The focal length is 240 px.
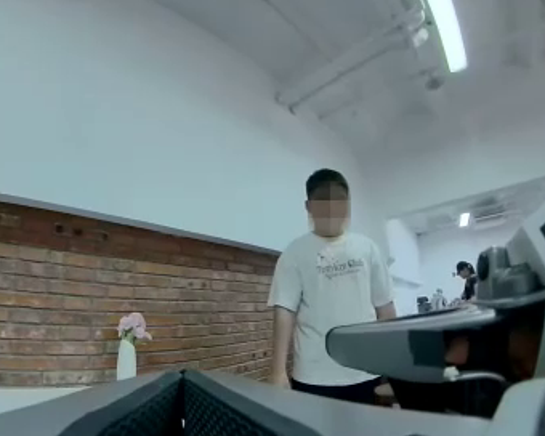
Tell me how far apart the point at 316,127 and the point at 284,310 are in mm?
2209

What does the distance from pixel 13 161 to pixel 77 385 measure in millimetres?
852

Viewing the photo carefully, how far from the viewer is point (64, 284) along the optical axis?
623 millimetres

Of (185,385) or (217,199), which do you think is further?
(217,199)

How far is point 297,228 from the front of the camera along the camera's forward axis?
5.641 feet

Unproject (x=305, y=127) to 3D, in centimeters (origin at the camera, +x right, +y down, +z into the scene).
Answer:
(33.3, -85.2, 238.2)

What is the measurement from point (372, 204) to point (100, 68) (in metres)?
3.623

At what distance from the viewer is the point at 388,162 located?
11.774ft

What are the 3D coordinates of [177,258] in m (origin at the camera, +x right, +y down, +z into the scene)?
(-0.437, 0.187, 1.054)

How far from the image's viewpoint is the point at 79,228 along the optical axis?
2.378 feet

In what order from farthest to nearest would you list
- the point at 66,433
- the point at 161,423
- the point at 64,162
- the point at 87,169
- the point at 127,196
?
the point at 127,196
the point at 87,169
the point at 64,162
the point at 161,423
the point at 66,433

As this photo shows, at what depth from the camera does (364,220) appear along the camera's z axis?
312.5 cm

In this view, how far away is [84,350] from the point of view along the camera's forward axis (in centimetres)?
60.4

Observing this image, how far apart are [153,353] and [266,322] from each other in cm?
77.9

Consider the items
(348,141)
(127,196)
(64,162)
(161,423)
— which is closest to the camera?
(161,423)

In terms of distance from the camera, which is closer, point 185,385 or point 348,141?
point 185,385

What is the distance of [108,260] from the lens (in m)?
0.788

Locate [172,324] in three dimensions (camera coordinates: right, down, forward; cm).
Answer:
(-42.5, 47.7, 93.8)

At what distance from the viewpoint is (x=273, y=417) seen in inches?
2.46

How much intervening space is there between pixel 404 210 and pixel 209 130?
9.925 ft

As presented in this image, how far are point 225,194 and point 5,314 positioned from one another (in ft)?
3.612

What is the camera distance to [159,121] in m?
1.024

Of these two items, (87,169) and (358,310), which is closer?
(87,169)
